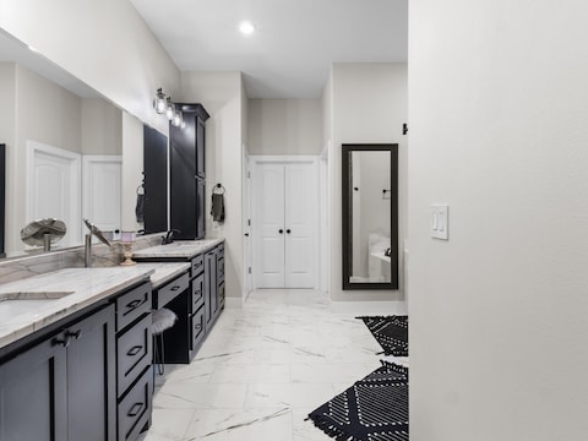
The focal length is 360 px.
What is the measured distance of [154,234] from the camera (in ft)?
11.7

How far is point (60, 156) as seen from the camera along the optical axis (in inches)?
80.7

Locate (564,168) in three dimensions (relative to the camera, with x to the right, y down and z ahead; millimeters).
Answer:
(498, -96, 689)

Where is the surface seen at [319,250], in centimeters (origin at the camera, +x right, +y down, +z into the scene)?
(38, 47, 570)

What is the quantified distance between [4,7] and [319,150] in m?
4.35

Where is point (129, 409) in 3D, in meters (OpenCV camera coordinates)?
(-0.76, 0.88, 1.66)

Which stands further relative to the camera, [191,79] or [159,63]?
[191,79]

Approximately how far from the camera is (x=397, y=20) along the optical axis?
3505mm

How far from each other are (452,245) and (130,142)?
264 cm

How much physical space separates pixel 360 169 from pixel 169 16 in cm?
254

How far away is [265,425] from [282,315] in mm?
2229

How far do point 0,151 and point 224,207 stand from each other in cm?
290

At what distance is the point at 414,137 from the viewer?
4.92 feet

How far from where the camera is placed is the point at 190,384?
251 centimetres

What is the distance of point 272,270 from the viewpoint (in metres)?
5.77

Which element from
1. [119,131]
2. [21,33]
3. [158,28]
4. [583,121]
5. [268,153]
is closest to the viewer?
[583,121]

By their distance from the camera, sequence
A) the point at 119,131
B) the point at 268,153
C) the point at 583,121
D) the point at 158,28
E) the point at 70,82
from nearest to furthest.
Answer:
the point at 583,121, the point at 70,82, the point at 119,131, the point at 158,28, the point at 268,153

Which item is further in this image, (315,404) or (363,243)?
(363,243)

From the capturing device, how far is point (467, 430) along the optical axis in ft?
3.52

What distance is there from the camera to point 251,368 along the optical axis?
2778 mm

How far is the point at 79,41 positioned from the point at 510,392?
279 centimetres

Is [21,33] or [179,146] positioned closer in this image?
[21,33]

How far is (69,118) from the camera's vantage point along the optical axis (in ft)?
7.00
